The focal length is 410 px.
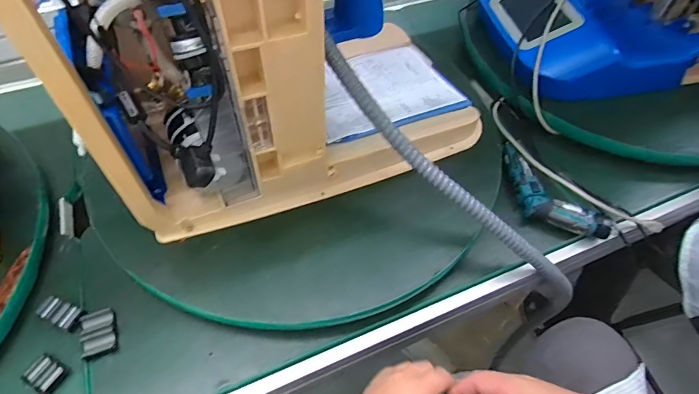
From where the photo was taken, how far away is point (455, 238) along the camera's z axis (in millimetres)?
662

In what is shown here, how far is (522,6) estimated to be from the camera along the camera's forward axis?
0.916 metres

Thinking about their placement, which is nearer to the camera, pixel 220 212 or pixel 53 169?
pixel 220 212

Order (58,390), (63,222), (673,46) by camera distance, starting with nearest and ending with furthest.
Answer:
(58,390), (63,222), (673,46)

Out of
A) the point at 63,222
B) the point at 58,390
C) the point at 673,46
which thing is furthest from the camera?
the point at 673,46

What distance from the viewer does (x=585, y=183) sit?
2.844 feet

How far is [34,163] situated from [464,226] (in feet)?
2.418

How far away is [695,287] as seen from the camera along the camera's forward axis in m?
0.829

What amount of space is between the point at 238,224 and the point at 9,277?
313 mm

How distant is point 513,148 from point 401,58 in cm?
29.5

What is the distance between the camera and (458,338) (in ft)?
2.985

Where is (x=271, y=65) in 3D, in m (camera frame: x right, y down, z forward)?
(-0.086, -0.144, 0.454)

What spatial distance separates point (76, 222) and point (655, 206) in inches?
43.92

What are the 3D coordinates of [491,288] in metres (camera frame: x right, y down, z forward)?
(0.243, 0.156, 0.708)

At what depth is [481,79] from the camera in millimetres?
894

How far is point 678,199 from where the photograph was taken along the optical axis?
2.748ft

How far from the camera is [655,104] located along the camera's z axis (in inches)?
32.93

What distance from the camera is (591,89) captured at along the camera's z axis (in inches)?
40.46

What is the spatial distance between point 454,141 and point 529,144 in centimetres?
22.7

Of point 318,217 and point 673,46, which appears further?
point 673,46

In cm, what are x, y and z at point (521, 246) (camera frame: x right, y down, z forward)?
(25.5, 7.4, 61.1)

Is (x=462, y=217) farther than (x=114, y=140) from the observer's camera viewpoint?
Yes

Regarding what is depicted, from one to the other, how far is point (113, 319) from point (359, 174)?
414 millimetres
